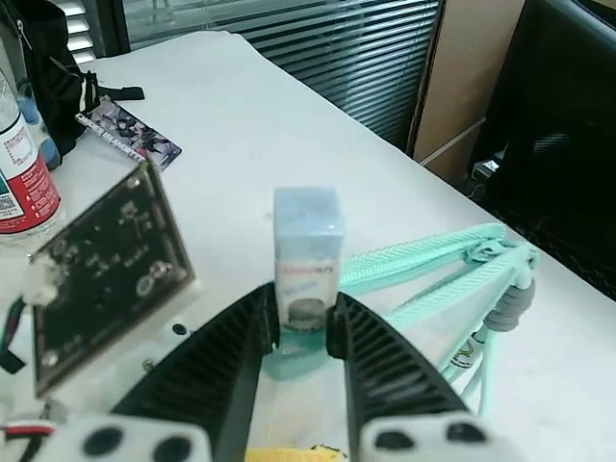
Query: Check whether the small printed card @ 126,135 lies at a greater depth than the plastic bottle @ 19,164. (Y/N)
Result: Y
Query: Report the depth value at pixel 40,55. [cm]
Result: 39.4cm
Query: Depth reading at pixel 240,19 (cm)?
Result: 73.0cm
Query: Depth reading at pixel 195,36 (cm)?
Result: 61.4cm
